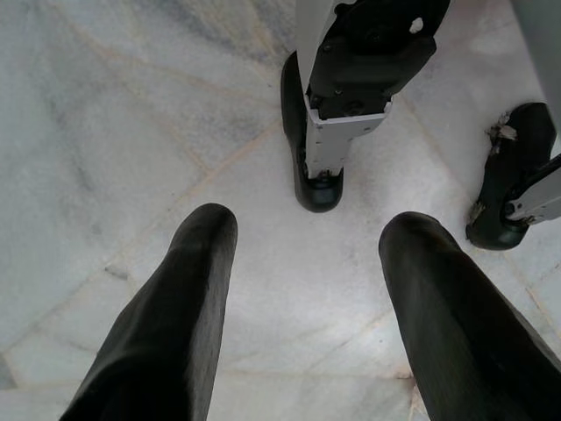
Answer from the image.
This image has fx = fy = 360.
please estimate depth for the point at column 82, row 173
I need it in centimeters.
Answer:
46.3cm
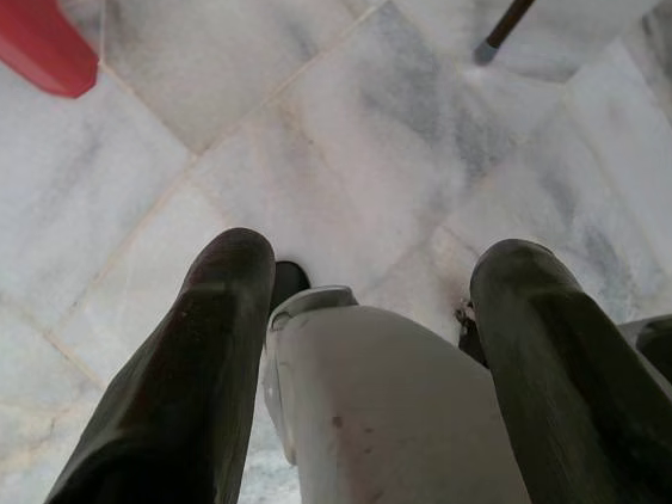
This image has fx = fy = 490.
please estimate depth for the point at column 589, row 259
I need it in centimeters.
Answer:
67.2cm
